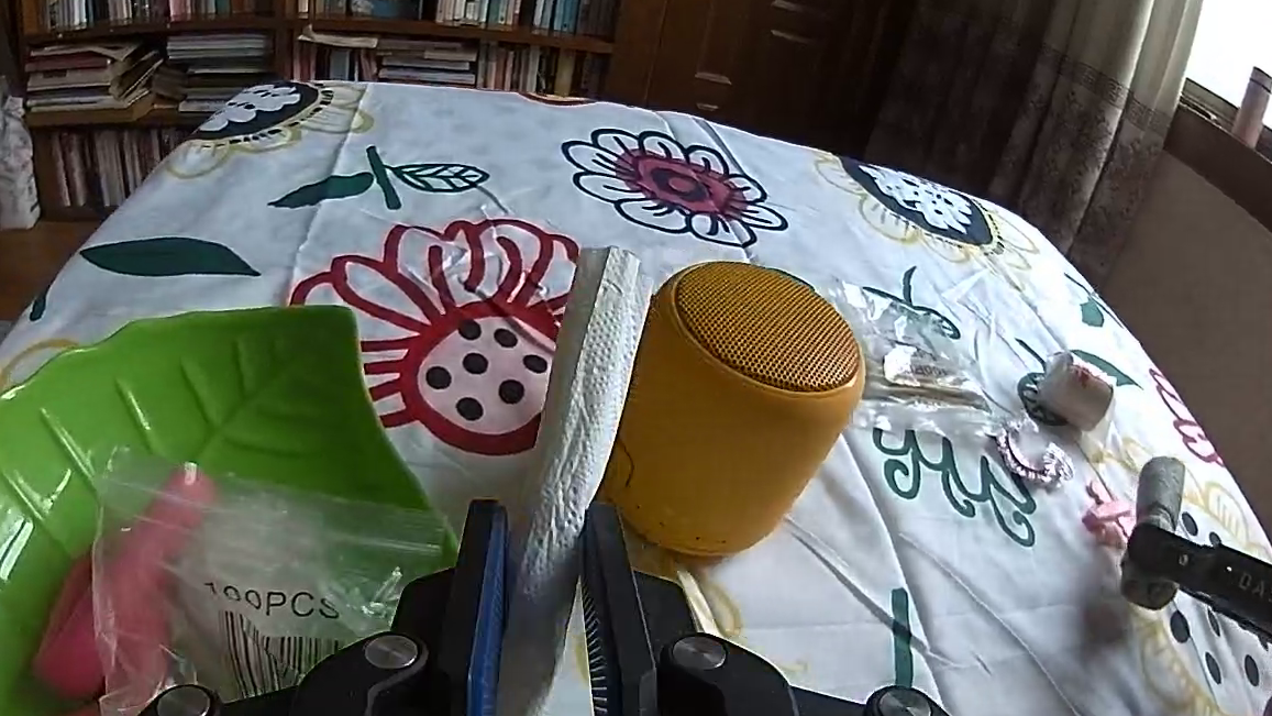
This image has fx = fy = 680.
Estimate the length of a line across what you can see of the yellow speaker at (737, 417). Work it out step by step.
Actual span ≈ 9.8 cm
Opposite edges: (698, 561), (777, 270)
Span in pixels = √((777 − 698)² + (561 − 270)²) = 302 px
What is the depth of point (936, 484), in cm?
26.3
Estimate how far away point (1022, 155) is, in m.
1.223
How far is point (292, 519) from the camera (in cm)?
16.9
